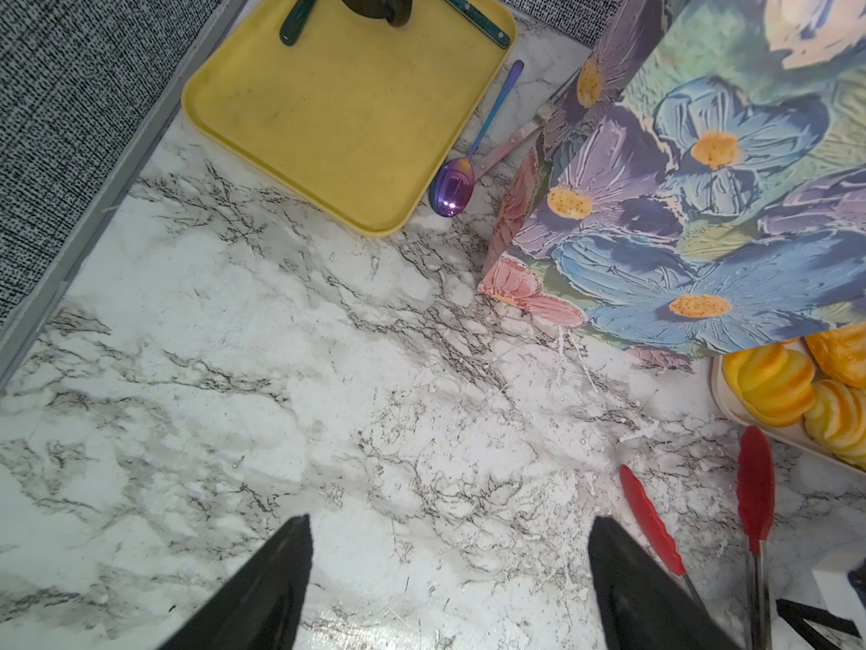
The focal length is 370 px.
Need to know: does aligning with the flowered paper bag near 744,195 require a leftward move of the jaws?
No
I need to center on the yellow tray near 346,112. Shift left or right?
Left
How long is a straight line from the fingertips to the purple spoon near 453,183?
12.2in
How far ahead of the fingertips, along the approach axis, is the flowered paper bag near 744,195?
4.5in
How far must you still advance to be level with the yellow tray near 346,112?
13.6in
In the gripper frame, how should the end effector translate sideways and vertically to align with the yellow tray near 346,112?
Left: 3.7in and up: 3.9in
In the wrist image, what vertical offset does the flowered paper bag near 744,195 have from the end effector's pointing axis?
Up: 2.4in
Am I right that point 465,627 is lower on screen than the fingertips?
Yes
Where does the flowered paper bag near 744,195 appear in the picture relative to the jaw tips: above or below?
Above
